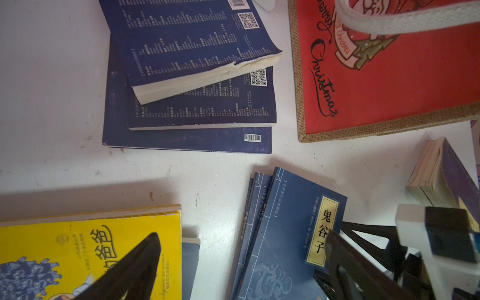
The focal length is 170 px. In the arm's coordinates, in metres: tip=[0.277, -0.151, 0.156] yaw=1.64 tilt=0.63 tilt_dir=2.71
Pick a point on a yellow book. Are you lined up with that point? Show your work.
Yellow book: at (57, 253)
Spot straight below the gripper: (206, 194)
Gap right in the image: about -0.138 m
Gap up in the image: about -0.035 m
Image right, in the arm's axes = (cos(yaw), sin(yaw)) = (cos(1.64), sin(1.64)) = (-0.069, 0.998)
Image up, in the arm's axes = (-sin(yaw), cos(yaw)) = (-0.998, -0.069)
Move = gap right * image right + gap up * image up = -0.138 * (-0.069, 0.998) + (-0.035) * (-0.998, -0.069) = (0.044, -0.135) m
Goal = tip + move = (0.277, -0.151) + (0.044, -0.135) = (0.321, -0.286) m
Distance to move = sqrt(0.044^2 + (-0.135)^2) = 0.142 m
Lined up (within 0.02 m)? 0.142 >= 0.02, so no
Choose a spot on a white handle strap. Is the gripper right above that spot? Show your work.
White handle strap: at (367, 25)
Spot straight below the gripper: (206, 194)
Gap right in the image: about 0.118 m
Gap up in the image: about 0.153 m
Image right, in the arm's axes = (cos(yaw), sin(yaw)) = (cos(1.64), sin(1.64)) = (-0.069, 0.998)
Image up, in the arm's axes = (-sin(yaw), cos(yaw)) = (-0.998, -0.069)
Move = gap right * image right + gap up * image up = 0.118 * (-0.069, 0.998) + 0.153 * (-0.998, -0.069) = (-0.161, 0.107) m
Goal = tip + move = (0.277, -0.151) + (-0.161, 0.107) = (0.116, -0.044) m
Distance to move = sqrt((-0.161)^2 + 0.107^2) = 0.193 m
Lined up (within 0.02 m)? 0.193 >= 0.02, so no
